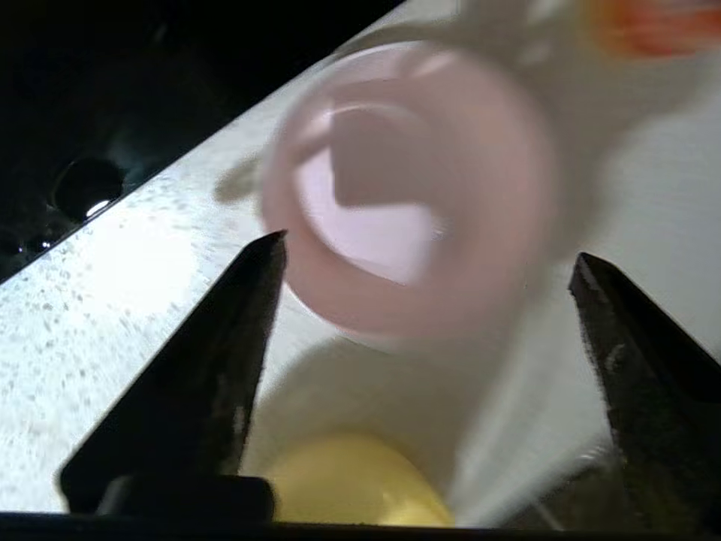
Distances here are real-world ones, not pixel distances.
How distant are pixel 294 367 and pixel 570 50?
0.807ft

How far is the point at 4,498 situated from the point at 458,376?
0.885ft

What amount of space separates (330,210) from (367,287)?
50 millimetres

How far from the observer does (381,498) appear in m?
0.30

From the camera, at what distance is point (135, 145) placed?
0.814 ft

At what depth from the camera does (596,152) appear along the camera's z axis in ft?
0.97

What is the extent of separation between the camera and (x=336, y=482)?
0.30 m

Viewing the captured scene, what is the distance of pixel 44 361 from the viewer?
26.4 centimetres

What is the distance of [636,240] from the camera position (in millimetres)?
315

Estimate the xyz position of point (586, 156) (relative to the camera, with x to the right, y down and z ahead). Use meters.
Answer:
(0.140, -0.070, 0.295)

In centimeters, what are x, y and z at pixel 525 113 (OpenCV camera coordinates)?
(9.7, -9.2, 28.2)

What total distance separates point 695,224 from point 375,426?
0.26 metres

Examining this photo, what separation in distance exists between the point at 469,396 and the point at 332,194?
16.0cm

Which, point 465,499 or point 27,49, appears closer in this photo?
point 27,49

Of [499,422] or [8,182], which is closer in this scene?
[8,182]

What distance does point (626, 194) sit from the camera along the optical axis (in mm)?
307

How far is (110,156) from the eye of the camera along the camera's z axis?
0.811ft

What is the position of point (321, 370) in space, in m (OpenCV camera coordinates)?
(-0.023, 0.060, 0.296)

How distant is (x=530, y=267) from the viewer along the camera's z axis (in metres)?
0.31

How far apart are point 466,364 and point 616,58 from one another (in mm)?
208
